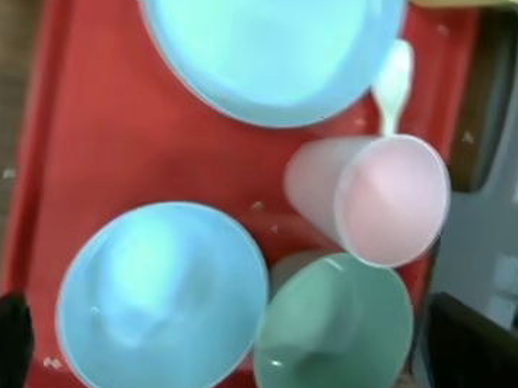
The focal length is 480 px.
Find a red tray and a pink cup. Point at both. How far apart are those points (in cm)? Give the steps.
Red tray: pixel (129, 146), depth ≈ 29.3 cm
Pink cup: pixel (368, 183), depth ≈ 31.3 cm
Offset in the image plane ≈ 15.6 cm
Depth offset = 31.3 − 29.3 = 2.0 cm
Distance = √(offset in the image plane² + depth offset²) = √(15.6² + 2.0²) = 15.7 cm
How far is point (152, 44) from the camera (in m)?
0.291
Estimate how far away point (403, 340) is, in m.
0.328
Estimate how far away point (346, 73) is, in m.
0.329
